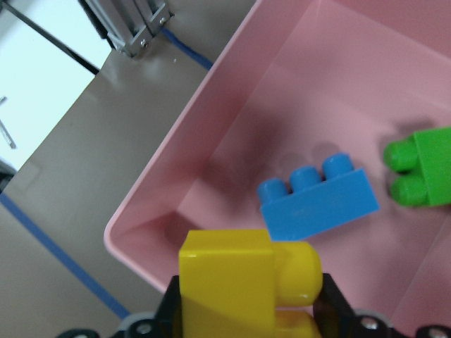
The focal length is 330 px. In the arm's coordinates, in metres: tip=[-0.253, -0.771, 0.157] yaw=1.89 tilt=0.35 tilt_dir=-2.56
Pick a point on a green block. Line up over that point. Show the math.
Green block: pixel (420, 158)
Going straight down, the gripper lands at: (252, 287)
Error right in the image: about 0.145 m
Error up in the image: about 0.091 m
Image right, in the arm's axes = (cos(yaw), sin(yaw)) = (cos(1.89), sin(1.89)) = (-0.314, 0.949)
Image up, in the arm's axes = (-sin(yaw), cos(yaw)) = (-0.949, -0.314)
Move = error right * image right + error up * image up = 0.145 * (-0.314, 0.949) + 0.091 * (-0.949, -0.314) = (-0.132, 0.109) m
Goal = tip + move = (-0.253, -0.771) + (-0.132, 0.109) = (-0.385, -0.662) m
Distance to move = sqrt((-0.132)^2 + 0.109^2) = 0.171 m
Lined up before moving (within 0.02 m)? 0.171 >= 0.02, so no
